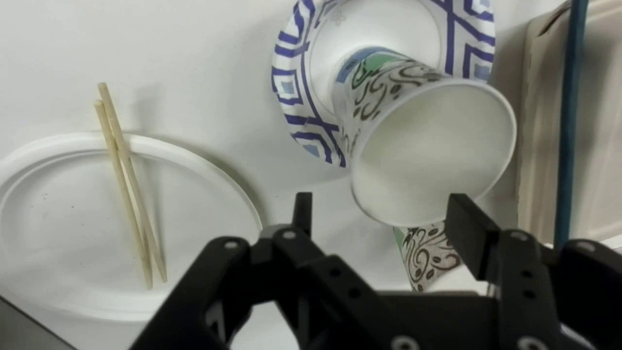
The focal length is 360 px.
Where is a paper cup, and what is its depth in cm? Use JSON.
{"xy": [422, 164], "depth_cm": 19.0}
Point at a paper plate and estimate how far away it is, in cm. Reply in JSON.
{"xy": [70, 260], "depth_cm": 32.5}
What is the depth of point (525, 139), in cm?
28.4
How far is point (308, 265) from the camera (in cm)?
9.8
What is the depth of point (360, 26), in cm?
24.6
